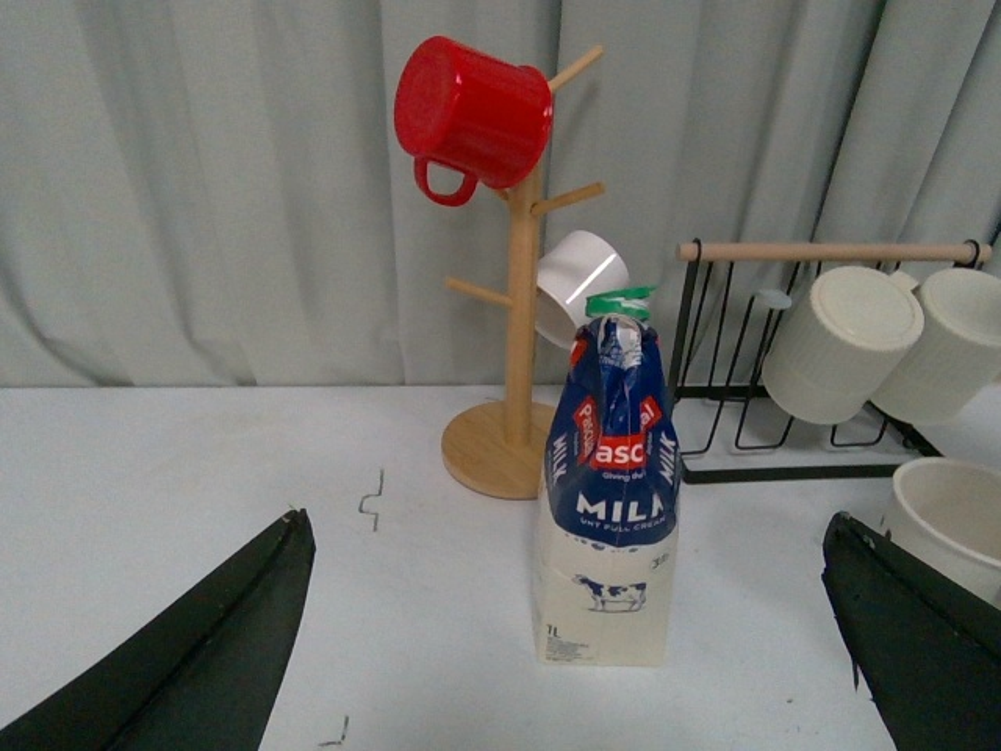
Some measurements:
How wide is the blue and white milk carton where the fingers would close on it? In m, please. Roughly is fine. 0.07 m
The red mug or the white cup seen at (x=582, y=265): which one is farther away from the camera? the white cup
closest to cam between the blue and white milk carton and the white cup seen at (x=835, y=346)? the blue and white milk carton
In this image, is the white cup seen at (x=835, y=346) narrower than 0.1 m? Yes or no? yes
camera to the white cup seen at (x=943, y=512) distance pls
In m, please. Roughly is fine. 0.40 m
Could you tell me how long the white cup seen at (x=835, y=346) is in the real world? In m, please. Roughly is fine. 0.12 m
